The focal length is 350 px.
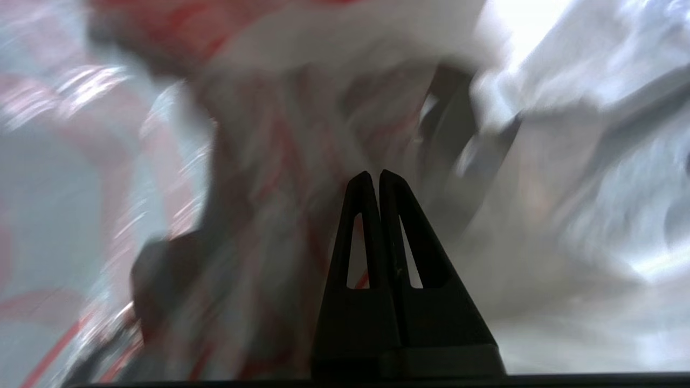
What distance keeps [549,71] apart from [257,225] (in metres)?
0.140

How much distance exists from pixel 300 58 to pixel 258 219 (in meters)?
0.067

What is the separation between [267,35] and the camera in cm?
13.8

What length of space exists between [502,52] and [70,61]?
16.9 cm

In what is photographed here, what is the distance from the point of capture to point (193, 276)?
0.415 ft

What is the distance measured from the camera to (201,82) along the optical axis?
0.445 ft

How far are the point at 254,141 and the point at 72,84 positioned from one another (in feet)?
0.226

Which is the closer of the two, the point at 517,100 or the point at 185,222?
the point at 185,222

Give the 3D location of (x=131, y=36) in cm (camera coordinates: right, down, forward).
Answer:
(-7.9, -5.9, 13.0)

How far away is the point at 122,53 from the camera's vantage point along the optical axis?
0.131 m

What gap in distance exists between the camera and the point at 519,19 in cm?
14.8

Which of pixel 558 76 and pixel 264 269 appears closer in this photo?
pixel 264 269

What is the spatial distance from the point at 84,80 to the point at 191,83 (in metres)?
0.038

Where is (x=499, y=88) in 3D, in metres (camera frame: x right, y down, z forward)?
(0.066, -0.047, 0.152)

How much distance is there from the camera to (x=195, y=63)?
13.5 centimetres

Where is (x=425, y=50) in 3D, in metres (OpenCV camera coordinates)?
(0.034, -0.061, 0.147)

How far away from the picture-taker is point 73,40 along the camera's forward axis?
0.418 feet

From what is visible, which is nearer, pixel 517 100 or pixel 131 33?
pixel 131 33

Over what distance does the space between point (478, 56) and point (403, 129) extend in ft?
0.149

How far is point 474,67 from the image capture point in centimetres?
14.9

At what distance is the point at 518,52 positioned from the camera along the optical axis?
150 mm
